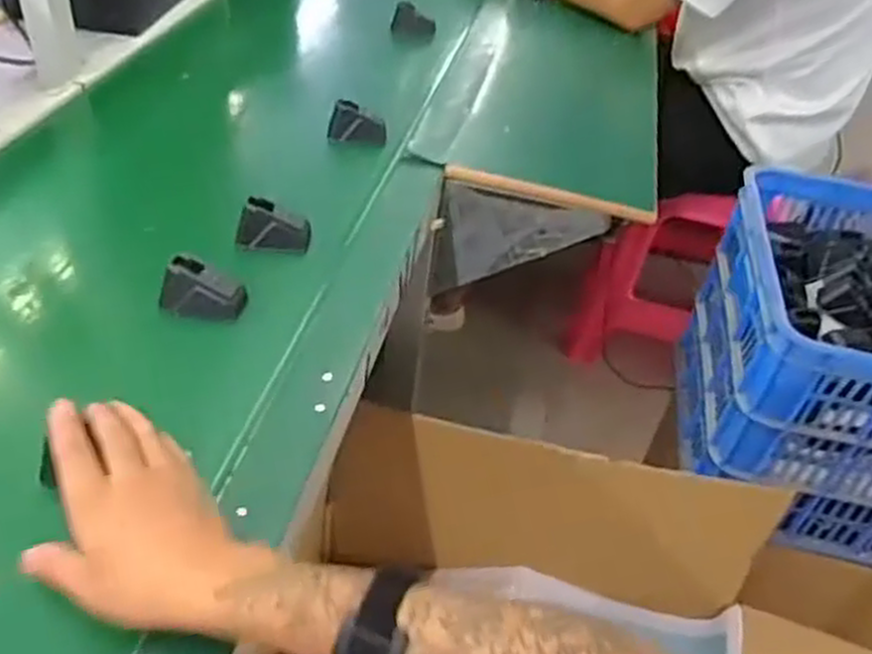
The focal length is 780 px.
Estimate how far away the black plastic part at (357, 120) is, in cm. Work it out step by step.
Endpoints: (328, 127), (386, 127)
Actual size: about 6.9 cm
Size in pixels = 386 - 328 = 58 px
Distance from the camera = focal length * actual size / size in pixels = 780 * 6.9 / 58 = 92.8 cm
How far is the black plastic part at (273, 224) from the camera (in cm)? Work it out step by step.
Endpoints: (236, 231), (311, 231)
Actual size: about 7.2 cm
Size in pixels = 311 - 236 = 75 px
Distance from the camera = focal length * actual size / size in pixels = 780 * 7.2 / 75 = 74.9 cm
